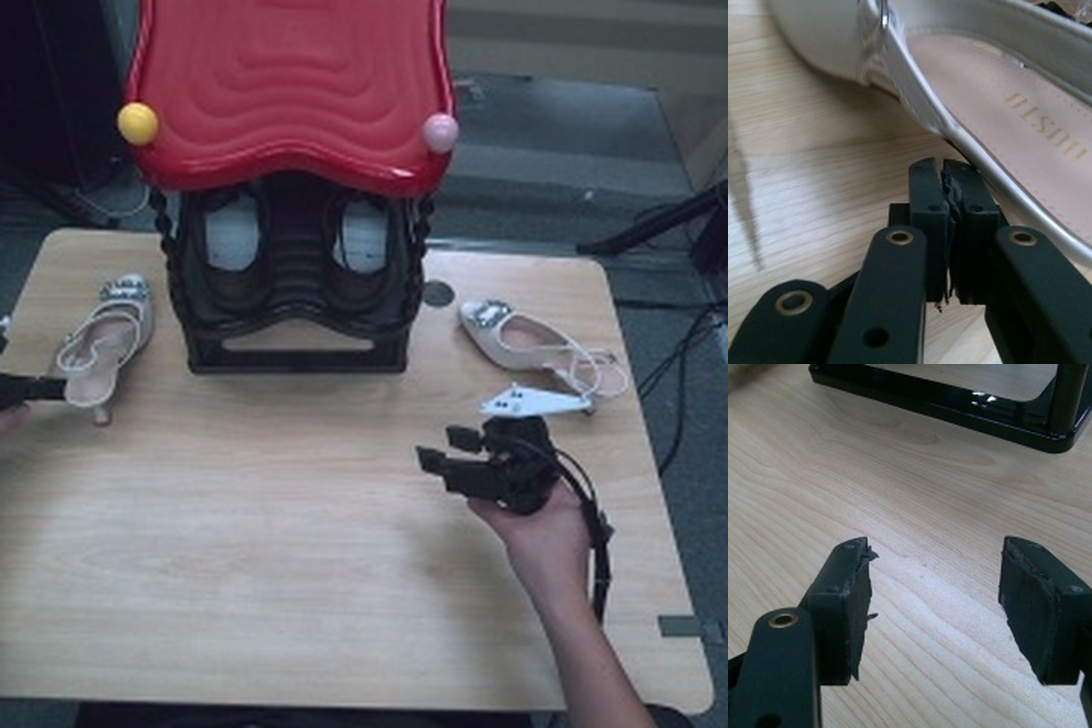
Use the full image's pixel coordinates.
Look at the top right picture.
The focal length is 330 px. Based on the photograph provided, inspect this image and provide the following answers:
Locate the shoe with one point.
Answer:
(1040, 129)

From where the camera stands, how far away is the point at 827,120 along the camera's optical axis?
0.447 ft

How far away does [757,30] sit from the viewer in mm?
136

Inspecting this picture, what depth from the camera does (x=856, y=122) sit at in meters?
0.141

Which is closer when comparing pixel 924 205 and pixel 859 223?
pixel 924 205

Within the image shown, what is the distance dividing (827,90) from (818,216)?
2.17 inches

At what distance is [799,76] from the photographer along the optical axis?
13.7 centimetres

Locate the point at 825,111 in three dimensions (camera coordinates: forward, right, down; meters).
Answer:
(0.137, -0.035, -0.029)

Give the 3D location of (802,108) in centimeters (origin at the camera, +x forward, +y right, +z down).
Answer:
(13.3, -4.4, -3.0)

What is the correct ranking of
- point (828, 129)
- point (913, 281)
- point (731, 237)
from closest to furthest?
point (913, 281) < point (731, 237) < point (828, 129)

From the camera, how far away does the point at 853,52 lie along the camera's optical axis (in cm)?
10.2

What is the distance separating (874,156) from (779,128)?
0.129 feet

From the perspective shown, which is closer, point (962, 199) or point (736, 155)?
point (962, 199)

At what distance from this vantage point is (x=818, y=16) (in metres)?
0.119

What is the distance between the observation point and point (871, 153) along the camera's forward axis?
14.0cm

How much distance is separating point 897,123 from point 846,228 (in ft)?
0.177

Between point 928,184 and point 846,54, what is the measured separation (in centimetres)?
5.9

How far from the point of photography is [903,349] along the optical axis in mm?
47
